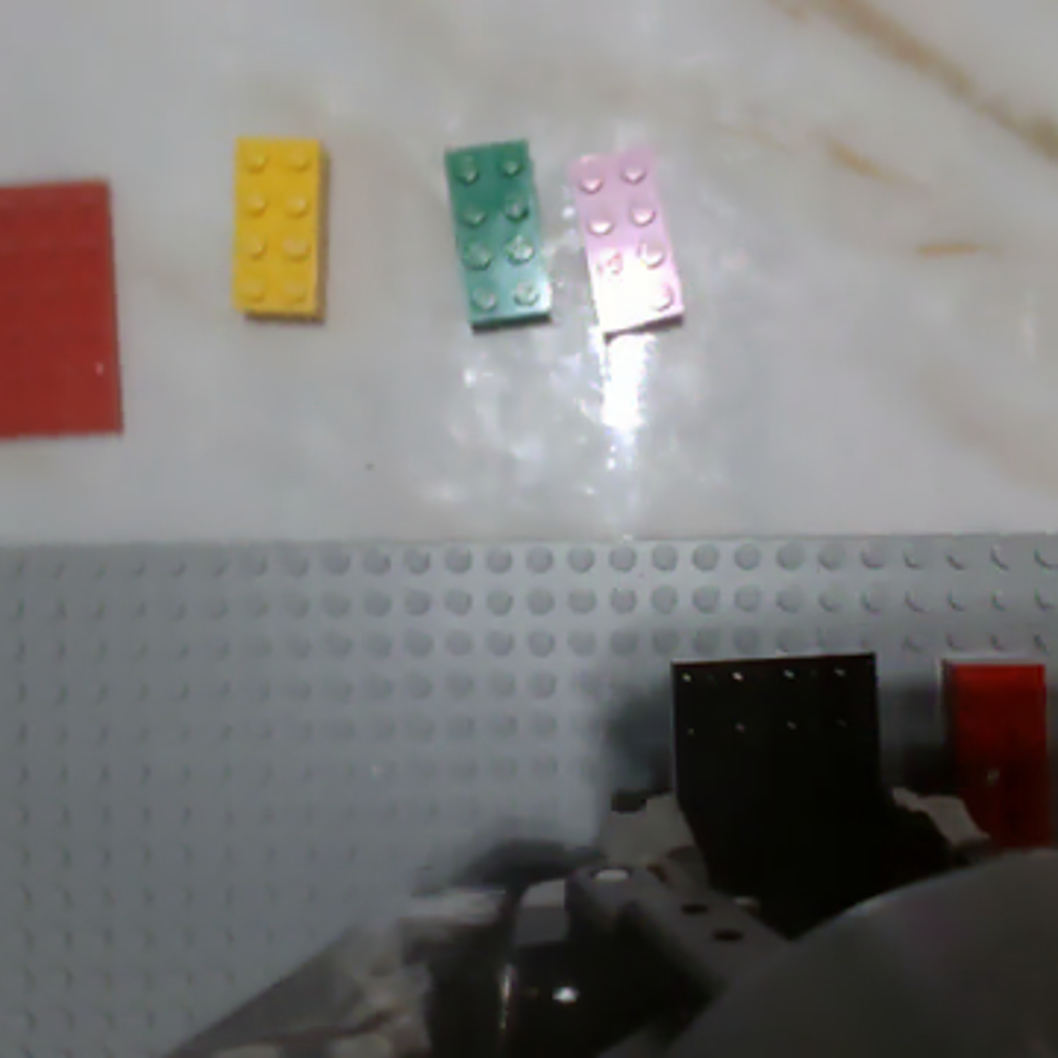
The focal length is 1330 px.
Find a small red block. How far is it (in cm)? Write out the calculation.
Pixel: (30, 233)
Edges: (26, 185), (40, 437)
Size in pixels = sqrt((40 - 26)^2 + (437 - 185)^2) = 252 px
Real size ≈ 4.9 cm
Depth = focal length * real size / size in pixels = 1330 * 4.9 / 252 = 25.9 cm
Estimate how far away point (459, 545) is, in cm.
25.9
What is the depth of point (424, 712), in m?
0.26
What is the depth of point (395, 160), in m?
0.26
